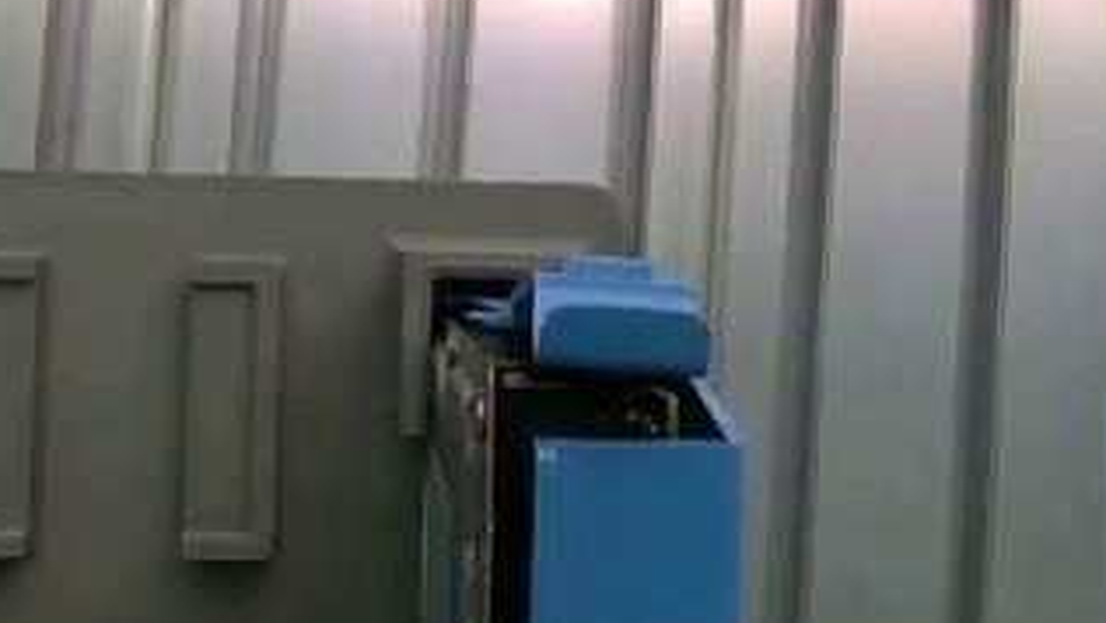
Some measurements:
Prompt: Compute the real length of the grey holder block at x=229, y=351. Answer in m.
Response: 0.058m

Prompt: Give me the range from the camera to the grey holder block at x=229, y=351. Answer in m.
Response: 0.269m

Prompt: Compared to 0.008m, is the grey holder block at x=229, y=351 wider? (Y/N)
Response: Y

